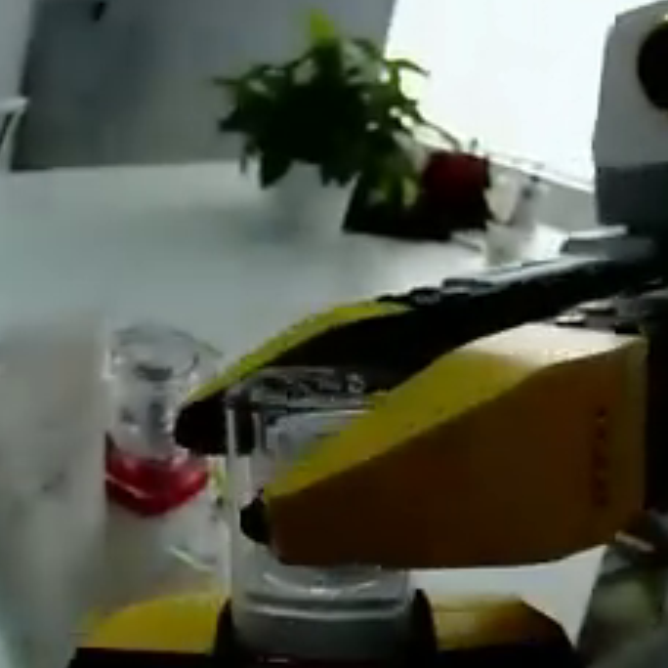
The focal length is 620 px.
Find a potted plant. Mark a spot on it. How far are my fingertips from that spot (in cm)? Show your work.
Where the fingertips would meet: pixel (289, 565), depth ≈ 12.4 cm
Potted plant: pixel (329, 118), depth ≈ 93.6 cm
Ahead = object depth - fingertip depth = 93.6 - 12.4 = 81.2 cm
Right of the fingertips ≈ 4.6 cm
Down from the fingertips ≈ -37.5 cm
Straight-line distance = sqrt(ahead^2 + right^2 + down^2) = sqrt(81.2^2 + 4.6^2 + (-37.5)^2) = 89.6 cm
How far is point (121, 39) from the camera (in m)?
2.72
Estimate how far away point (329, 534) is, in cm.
6.4
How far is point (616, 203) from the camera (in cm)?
15.2
